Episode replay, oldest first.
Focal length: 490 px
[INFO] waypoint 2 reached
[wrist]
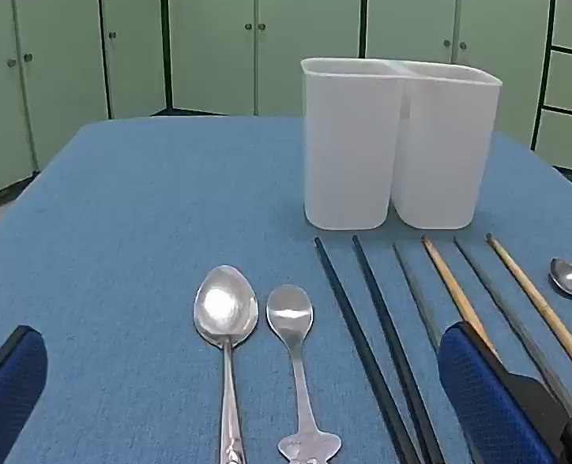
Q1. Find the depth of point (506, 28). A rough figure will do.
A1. 1.54 m

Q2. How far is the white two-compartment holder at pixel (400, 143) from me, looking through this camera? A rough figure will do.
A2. 0.35 m

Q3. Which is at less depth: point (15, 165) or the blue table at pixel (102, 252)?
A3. the blue table at pixel (102, 252)

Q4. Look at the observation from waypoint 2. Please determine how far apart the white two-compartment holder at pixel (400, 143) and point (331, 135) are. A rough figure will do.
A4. 0.06 m

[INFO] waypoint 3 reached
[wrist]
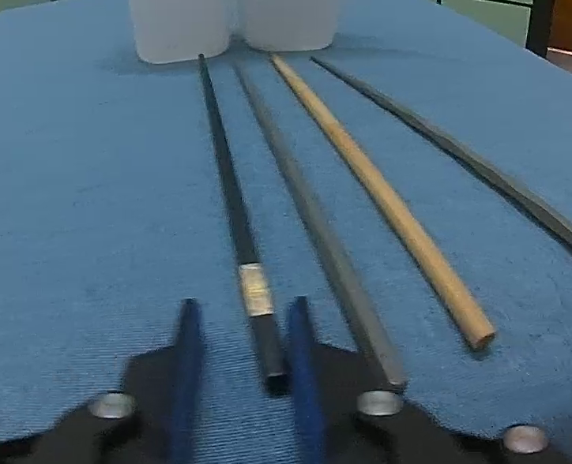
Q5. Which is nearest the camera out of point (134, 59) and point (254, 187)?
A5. point (254, 187)

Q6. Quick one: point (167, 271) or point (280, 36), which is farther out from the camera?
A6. point (280, 36)

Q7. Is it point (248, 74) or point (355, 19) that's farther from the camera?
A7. point (355, 19)

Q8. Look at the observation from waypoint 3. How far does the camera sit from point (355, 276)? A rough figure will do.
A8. 0.15 m

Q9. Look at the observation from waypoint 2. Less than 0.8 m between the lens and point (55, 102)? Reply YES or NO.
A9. NO

